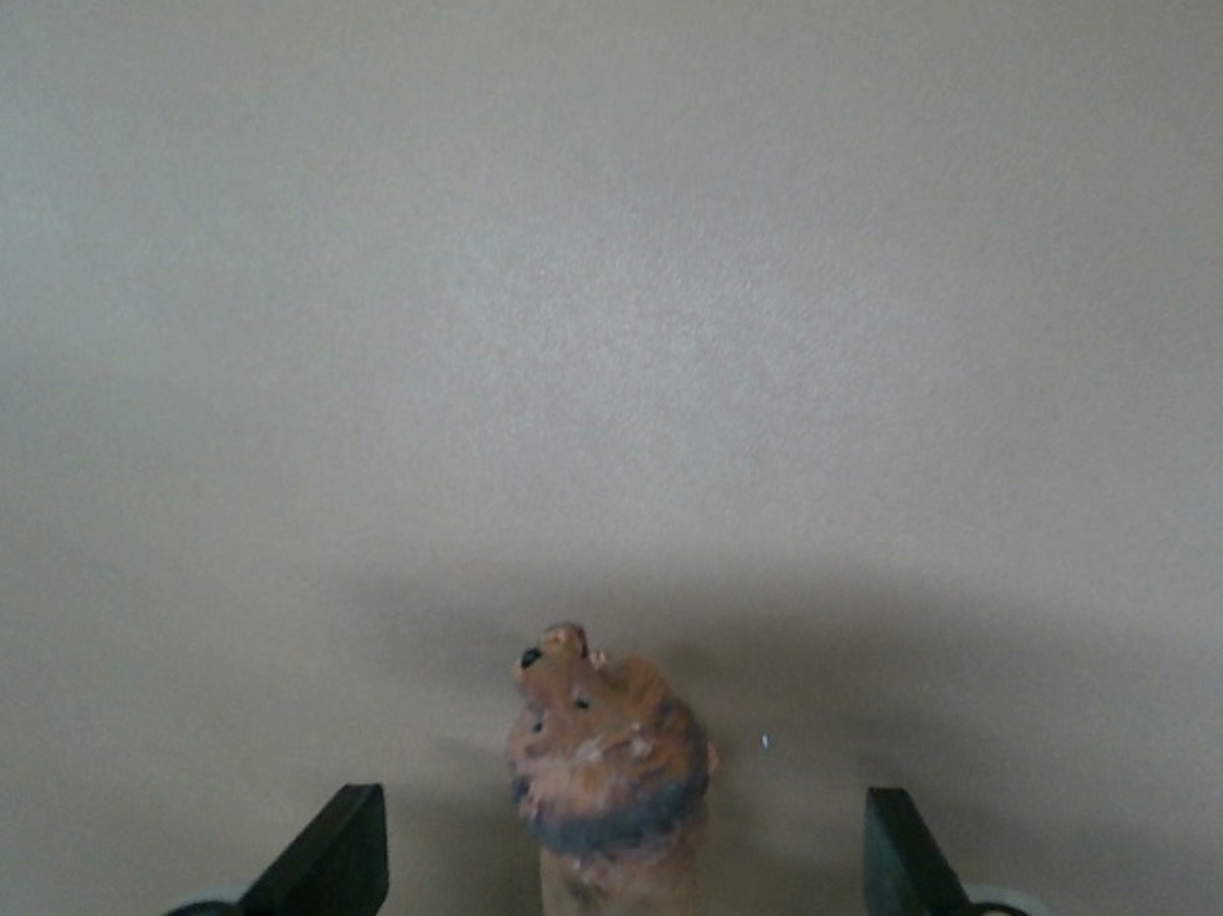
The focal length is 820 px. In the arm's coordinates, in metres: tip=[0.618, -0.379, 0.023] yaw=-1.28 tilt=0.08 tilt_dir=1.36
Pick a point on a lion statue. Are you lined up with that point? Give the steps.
Lion statue: pixel (606, 795)
Spot straight below the gripper: (627, 806)
Gap right in the image ≈ 0.000 m
Gap up in the image ≈ 0.015 m
Image right, in the arm's axes = (cos(yaw), sin(yaw)) = (cos(-1.28), sin(-1.28)) = (0.287, -0.958)
Image up, in the arm's axes = (-sin(yaw), cos(yaw)) = (0.958, 0.287)
Move = gap right * image right + gap up * image up = 0.000 * (0.287, -0.958) + 0.015 * (0.958, 0.287) = (0.014, 0.004) m
New position = tip + move = (0.618, -0.379) + (0.014, 0.004) = (0.632, -0.375) m
Length of the move = sqrt(0.014^2 + 0.004^2) = 0.015 m
Lined up (within 0.02 m)? 0.015 < 0.02, so yes
